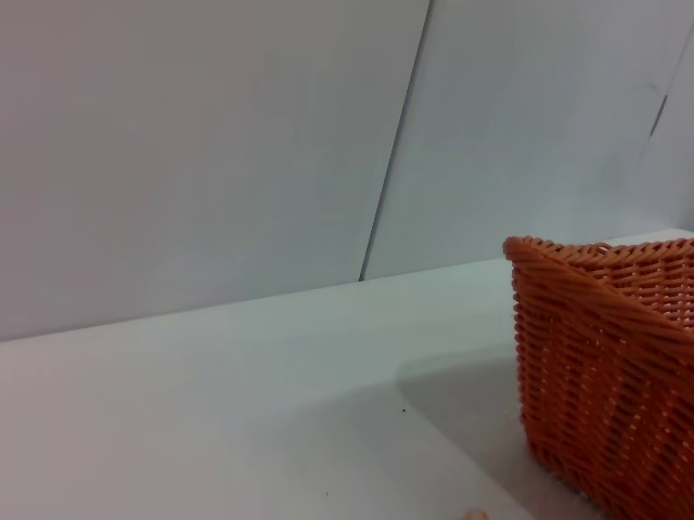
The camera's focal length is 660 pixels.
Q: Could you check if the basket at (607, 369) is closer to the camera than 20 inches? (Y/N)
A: Y
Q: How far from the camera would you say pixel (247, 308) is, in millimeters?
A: It's roughly 381 millimeters from the lens.
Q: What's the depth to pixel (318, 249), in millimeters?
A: 403 millimeters.
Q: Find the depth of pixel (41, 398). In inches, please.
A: Depth: 10.8 inches.
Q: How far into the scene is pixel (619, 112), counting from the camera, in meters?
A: About 0.571 meters.
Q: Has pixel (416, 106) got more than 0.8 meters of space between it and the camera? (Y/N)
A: N
